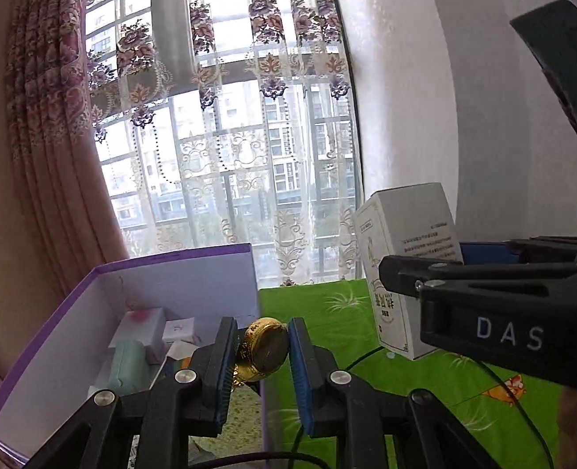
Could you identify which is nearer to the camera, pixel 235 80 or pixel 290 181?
pixel 235 80

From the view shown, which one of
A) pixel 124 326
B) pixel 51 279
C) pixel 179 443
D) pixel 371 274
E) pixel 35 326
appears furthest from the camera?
pixel 51 279

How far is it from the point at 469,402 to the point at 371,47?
2.667ft

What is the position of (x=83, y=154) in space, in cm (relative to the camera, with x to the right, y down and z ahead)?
(-47.5, -20.3, 49.2)

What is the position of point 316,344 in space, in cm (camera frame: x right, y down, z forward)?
(3.7, 13.5, 31.9)

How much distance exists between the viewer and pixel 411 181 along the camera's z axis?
59.9 cm

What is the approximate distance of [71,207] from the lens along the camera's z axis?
0.511 metres

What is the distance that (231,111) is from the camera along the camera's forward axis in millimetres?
655

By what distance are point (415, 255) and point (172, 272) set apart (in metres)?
0.308

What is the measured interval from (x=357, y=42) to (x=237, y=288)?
2.716ft

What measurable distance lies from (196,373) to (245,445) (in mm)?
125

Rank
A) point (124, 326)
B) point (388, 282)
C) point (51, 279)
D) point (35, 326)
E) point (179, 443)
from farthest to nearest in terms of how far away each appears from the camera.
point (51, 279)
point (35, 326)
point (124, 326)
point (388, 282)
point (179, 443)

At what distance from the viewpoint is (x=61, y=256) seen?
0.550 meters

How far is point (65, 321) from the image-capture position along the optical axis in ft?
0.736

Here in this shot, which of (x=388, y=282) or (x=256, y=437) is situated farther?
(x=256, y=437)

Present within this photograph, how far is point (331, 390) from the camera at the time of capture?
7.1 cm

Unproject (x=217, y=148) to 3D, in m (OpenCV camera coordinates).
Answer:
(-0.188, -0.235, 0.696)

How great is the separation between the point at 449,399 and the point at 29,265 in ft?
3.147

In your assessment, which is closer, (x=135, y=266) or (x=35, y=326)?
(x=135, y=266)

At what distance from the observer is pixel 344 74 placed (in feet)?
2.020

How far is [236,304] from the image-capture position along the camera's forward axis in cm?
36.3

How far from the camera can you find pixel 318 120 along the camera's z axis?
0.686m

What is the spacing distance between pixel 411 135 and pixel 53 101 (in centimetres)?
85.0
